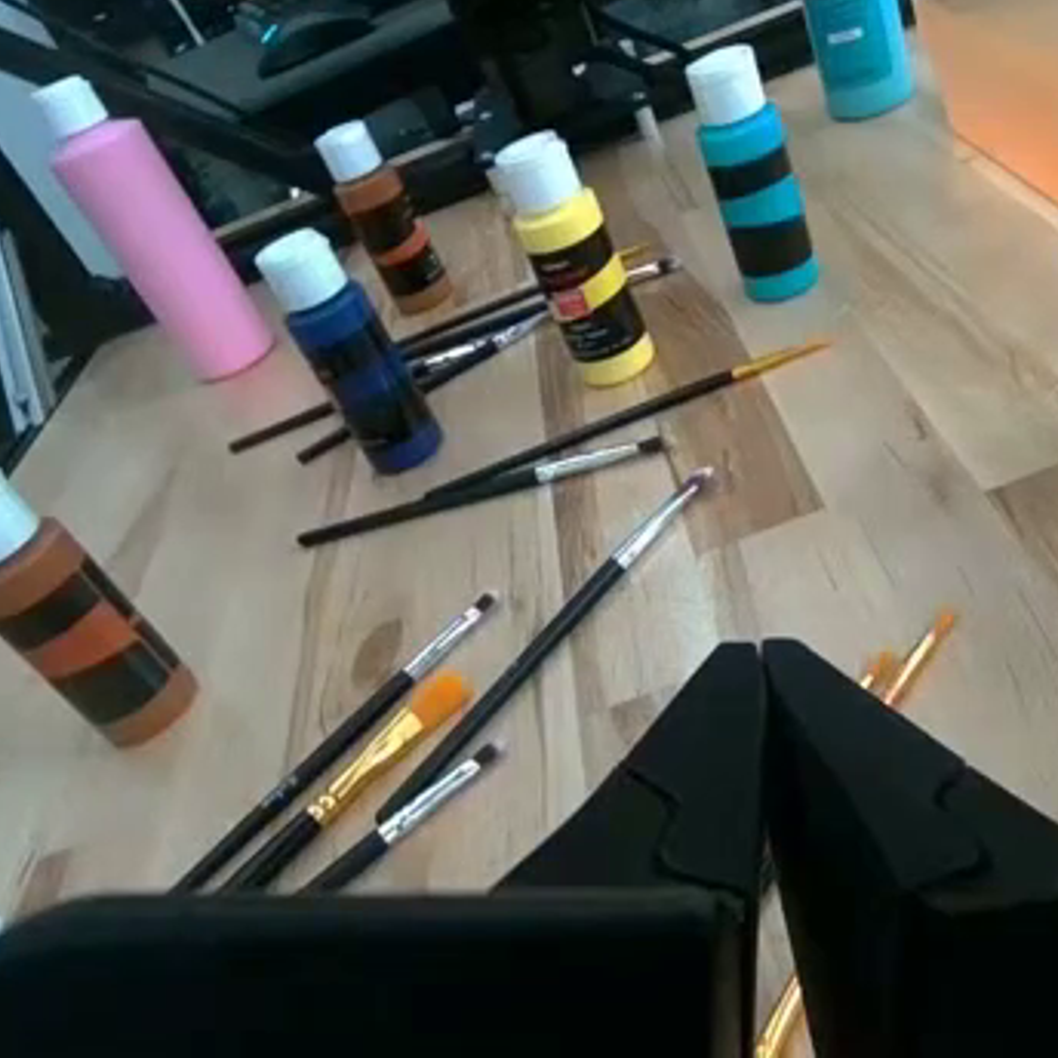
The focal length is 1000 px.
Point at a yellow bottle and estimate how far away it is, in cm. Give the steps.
Position in the image: (558, 213)
Endpoints: (526, 140), (622, 380)
Size in the image = √((622 − 526)² + (380 − 140)²) = 258 px
Real size ≈ 9.9 cm
Distance = focal length × real size ÷ size in the image = 1000 × 9.9 ÷ 258 = 38.4 cm
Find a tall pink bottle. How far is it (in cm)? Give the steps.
Position in the image: (109, 164)
Endpoints: (113, 248), (187, 199)
Size in the image = √((187 − 113)² + (248 − 199)²) = 89 px
Real size ≈ 4.6 cm
Distance = focal length × real size ÷ size in the image = 1000 × 4.6 ÷ 89 = 51.7 cm
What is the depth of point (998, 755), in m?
0.229
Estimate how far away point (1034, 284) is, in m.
0.376
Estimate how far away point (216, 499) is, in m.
0.456
